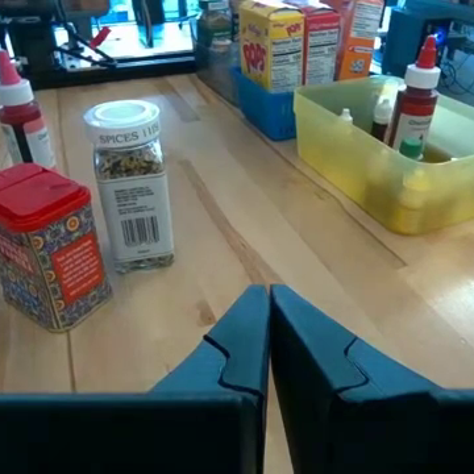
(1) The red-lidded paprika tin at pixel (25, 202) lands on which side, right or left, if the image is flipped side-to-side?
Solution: right
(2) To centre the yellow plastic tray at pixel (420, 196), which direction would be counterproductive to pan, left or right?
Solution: left
